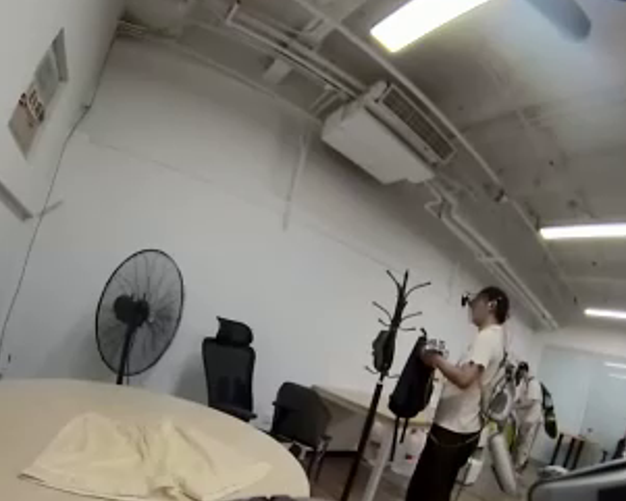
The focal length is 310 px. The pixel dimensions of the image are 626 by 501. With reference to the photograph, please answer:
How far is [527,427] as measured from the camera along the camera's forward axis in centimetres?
352.1

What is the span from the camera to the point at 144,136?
2.099 m

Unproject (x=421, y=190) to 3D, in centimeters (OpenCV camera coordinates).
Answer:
(127.2, -74.0, 382.0)

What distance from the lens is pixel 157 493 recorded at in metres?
0.388

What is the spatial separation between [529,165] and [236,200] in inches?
123.89

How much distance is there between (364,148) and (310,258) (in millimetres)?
1052

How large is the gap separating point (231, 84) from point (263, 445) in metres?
2.693

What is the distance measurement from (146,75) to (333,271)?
221.6 centimetres

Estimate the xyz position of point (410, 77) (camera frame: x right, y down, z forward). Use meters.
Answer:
(0.854, -1.523, 2.727)

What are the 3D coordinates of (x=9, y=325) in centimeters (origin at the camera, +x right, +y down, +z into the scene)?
(-184.8, 32.8, 136.2)

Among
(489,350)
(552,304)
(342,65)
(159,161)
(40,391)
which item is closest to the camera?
(40,391)

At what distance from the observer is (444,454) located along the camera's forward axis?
4.872 ft

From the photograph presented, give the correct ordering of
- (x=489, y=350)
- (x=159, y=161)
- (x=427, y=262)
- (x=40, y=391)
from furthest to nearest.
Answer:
1. (x=427, y=262)
2. (x=159, y=161)
3. (x=489, y=350)
4. (x=40, y=391)

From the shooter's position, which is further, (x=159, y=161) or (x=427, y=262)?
(x=427, y=262)

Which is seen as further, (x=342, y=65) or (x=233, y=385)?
(x=342, y=65)

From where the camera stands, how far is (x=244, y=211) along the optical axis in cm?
247.8

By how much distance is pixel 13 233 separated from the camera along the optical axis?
4.376 ft

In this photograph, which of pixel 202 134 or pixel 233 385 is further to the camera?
pixel 202 134

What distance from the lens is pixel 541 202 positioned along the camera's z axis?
3.701 metres

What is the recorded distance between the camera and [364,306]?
310.3 cm

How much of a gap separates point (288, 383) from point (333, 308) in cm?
104.2

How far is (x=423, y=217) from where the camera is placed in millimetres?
3789

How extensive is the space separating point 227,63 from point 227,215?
4.134ft
